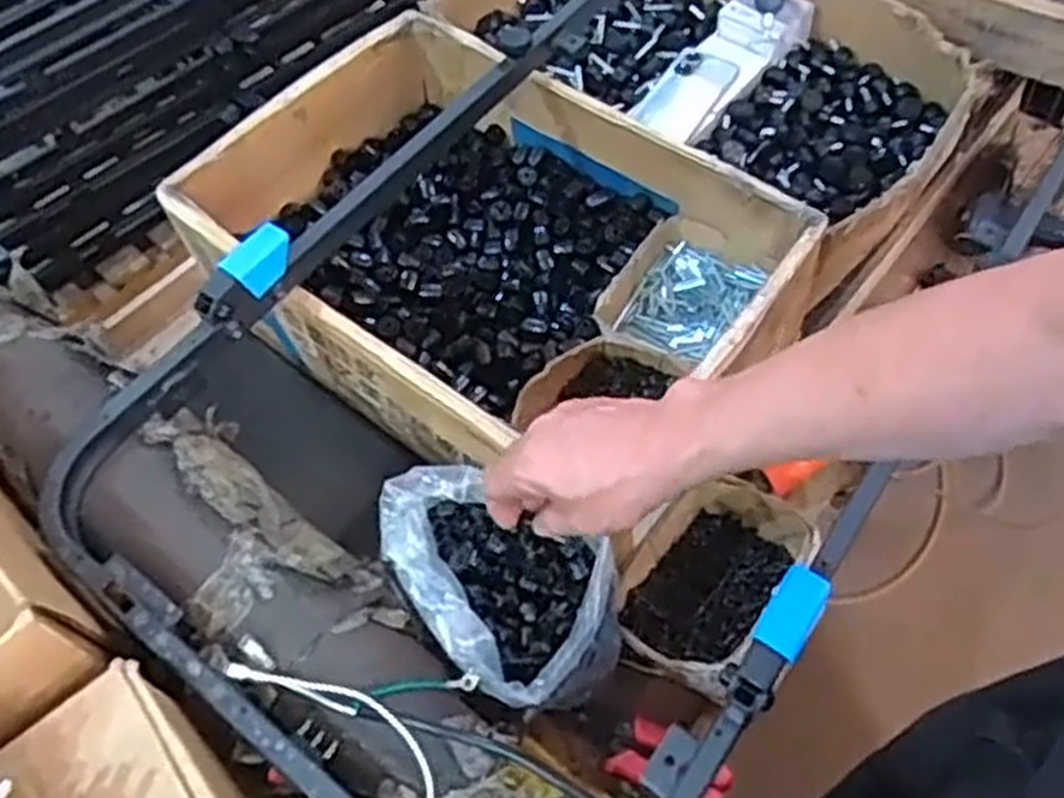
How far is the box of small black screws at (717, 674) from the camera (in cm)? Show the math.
Edge pixels: (763, 489), (648, 669)
True size ≈ 17.9 cm
Apparent size = √((763 - 648)² + (669 - 489)²) = 214 px
Focal length ≈ 960 px
Distance from the camera = focal length · true size / apparent size = 960 · 17.9 / 214 = 80.3 cm
